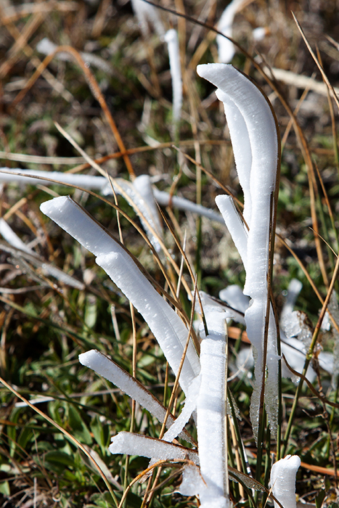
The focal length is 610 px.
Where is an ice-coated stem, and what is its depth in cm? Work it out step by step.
Location: (129, 284)
Endpoints: (59, 198), (199, 371)
Size in pixels = sqrt((199 - 59)^2 + (371 - 198)^2) = 223 px
Real size: about 6.9 cm
Depth = focal length * real size / size in pixels = 610 * 6.9 / 223 = 18.9 cm
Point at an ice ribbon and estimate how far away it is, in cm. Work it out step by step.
Location: (257, 214)
Endpoints: (231, 66), (273, 431)
Size in pixels = sqrt((273 - 231)^2 + (431 - 66)^2) = 367 px
Real size: about 11.5 cm
Depth = focal length * real size / size in pixels = 610 * 11.5 / 367 = 19.1 cm
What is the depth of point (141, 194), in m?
0.27
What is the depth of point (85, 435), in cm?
28.3
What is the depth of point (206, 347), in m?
0.19
